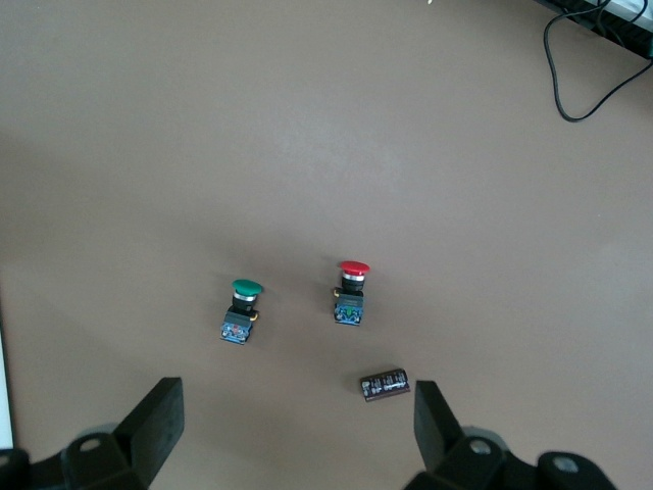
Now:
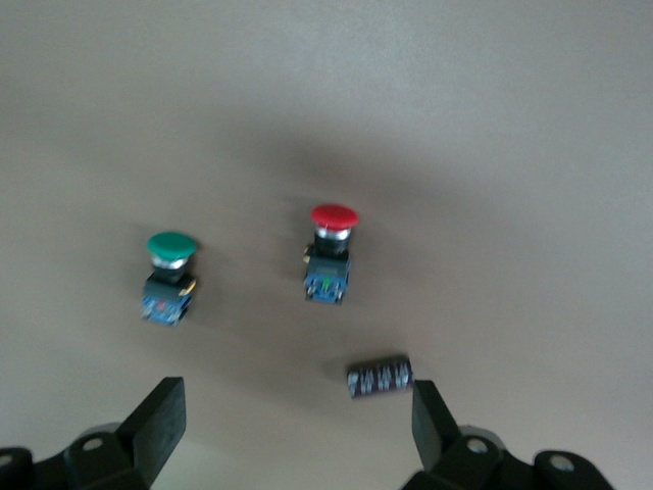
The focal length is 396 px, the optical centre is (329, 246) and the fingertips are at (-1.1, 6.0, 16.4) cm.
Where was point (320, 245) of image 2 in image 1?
[346, 285]
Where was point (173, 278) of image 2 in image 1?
[247, 308]
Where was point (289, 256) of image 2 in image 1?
[322, 297]
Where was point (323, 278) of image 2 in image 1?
[347, 308]
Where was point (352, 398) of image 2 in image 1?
[365, 398]
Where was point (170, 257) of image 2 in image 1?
[246, 294]
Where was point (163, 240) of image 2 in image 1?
[242, 282]
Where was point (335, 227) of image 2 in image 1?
[355, 273]
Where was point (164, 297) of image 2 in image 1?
[238, 323]
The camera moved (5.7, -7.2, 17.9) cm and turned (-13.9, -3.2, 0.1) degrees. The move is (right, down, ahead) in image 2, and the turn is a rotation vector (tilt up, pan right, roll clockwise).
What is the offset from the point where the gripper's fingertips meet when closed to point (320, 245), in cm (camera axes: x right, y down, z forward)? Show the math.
In image 1: (346, 285)
Lens distortion: small
With the camera's turn undone = (346, 285) rotated by (13.9, 3.2, -0.1) degrees = (368, 188)
Disparity in y = 188 - 245 = -57 px
Pixels from centre = 188 - 246 = -58 px
Depth = (focal length * move down - pixels from centre * move ahead) / disparity = (396 * (-7.2) - (-58) * 17.9) / (-57) = (-2851.2 - (-1038.2)) / (-57) = -1813 / (-57) = 31.8 cm
Right of the camera = (x - centre x) * depth / focal length = (320 - 329) * 31.8 / 396 = -0.7 cm
Down from the camera = (y - centre y) * depth / focal length = (245 - 246) * 31.8 / 396 = -0.1 cm
From the fingertips = (right, down, depth) - fingertips = (-0.7, -0.1, 31.8) - (-1.1, 6.0, 16.4) = (0.4, -6.1, 15.4) cm
Between the fingers? no
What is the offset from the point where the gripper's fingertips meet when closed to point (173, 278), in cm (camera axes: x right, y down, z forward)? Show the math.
In image 1: (247, 308)
Lens distortion: small
With the camera's turn undone = (247, 308) rotated by (13.9, 3.2, -0.1) degrees = (271, 211)
Disparity in x = 271 - 173 = 98 px
Pixels from centre = 271 - 329 = -58 px
Depth = (focal length * move right - pixels from centre * move ahead) / disparity = (396 * 5.7 - (-58) * 17.9) / 98 = (2257.2 - (-1038.2)) / 98 = 3295.4 / 98 = 33.6 cm
Right of the camera = (x - centre x) * depth / focal length = (173 - 329) * 33.6 / 396 = -13.2 cm
Down from the camera = (y - centre y) * depth / focal length = (278 - 246) * 33.6 / 396 = 2.7 cm
From the fingertips = (right, down, depth) - fingertips = (-13.2, 2.7, 33.6) - (-1.1, 6.0, 16.4) = (-12.1, -3.3, 17.2) cm
Between the fingers? no
